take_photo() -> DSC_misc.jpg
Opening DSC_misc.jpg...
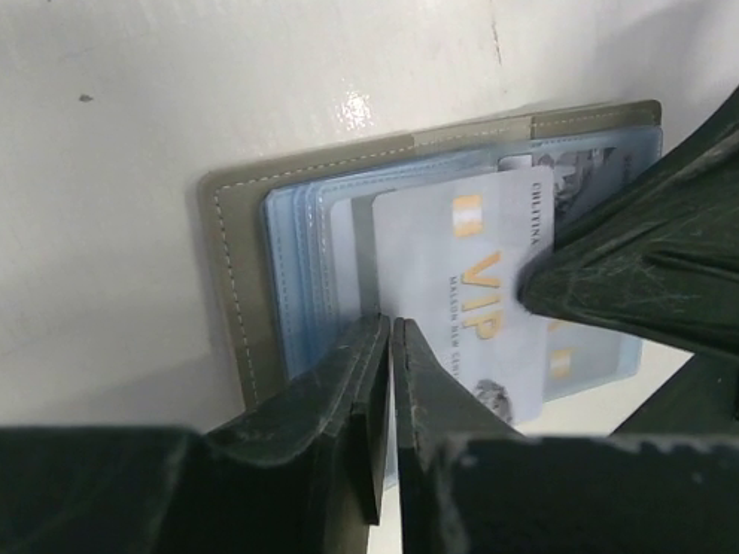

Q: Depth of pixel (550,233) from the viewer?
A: 173mm
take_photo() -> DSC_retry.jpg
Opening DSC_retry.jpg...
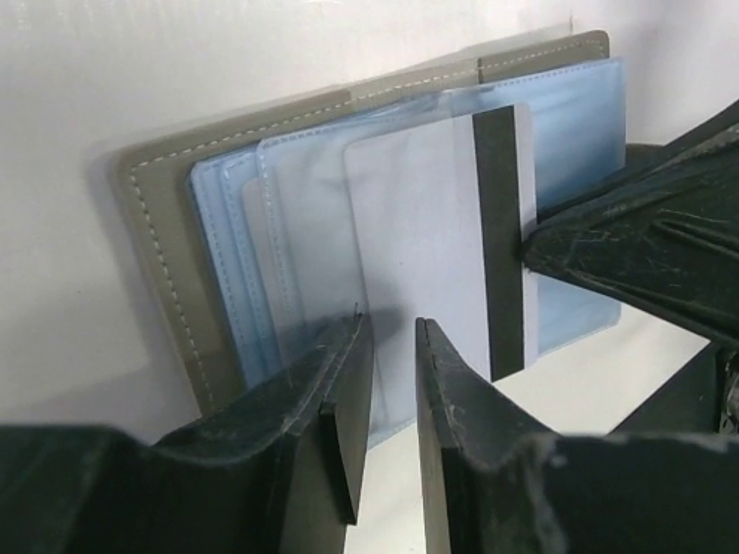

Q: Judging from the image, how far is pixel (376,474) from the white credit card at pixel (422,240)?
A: 81mm
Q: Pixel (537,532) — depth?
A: 30mm
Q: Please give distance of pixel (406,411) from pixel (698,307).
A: 88mm
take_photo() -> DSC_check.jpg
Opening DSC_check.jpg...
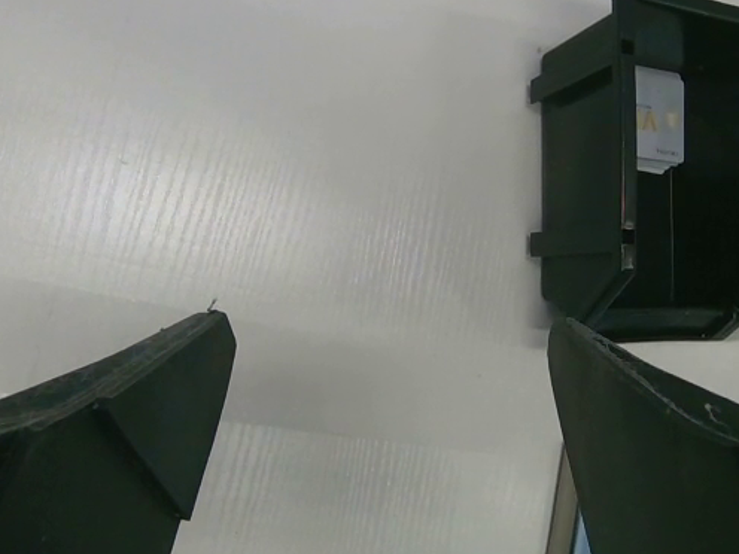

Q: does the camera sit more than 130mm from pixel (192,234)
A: Yes
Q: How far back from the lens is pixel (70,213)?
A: 267mm
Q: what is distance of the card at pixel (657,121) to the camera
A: 345mm
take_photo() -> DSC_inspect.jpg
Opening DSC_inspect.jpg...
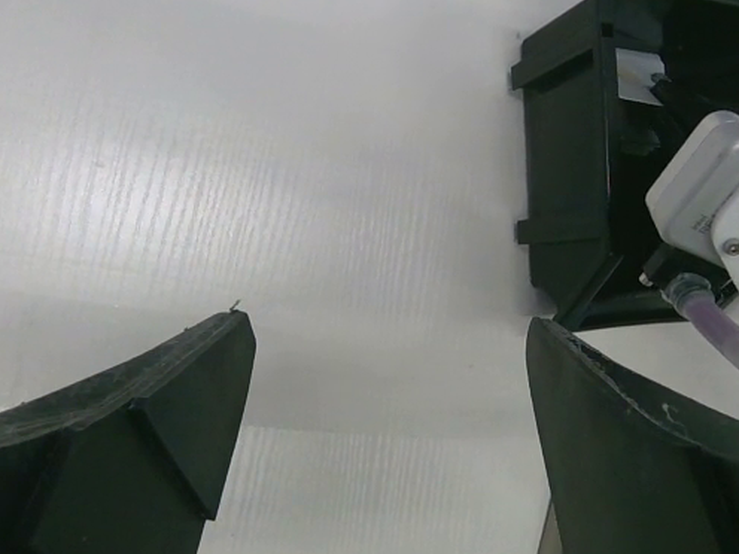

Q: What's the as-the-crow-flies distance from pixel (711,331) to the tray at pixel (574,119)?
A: 151mm
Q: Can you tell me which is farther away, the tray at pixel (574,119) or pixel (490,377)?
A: Pixel (490,377)
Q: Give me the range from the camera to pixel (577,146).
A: 285mm
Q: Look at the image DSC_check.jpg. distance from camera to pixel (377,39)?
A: 309mm
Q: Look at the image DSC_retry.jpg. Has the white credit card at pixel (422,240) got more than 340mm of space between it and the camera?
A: No
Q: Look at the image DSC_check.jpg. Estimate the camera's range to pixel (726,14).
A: 279mm
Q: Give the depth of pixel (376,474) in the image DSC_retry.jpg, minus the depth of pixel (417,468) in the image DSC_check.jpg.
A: -126mm
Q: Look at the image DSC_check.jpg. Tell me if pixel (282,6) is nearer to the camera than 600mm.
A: Yes
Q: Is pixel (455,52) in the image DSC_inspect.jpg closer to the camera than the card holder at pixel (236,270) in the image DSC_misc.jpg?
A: No
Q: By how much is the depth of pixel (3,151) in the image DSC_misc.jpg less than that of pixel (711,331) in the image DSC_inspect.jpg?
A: 61mm
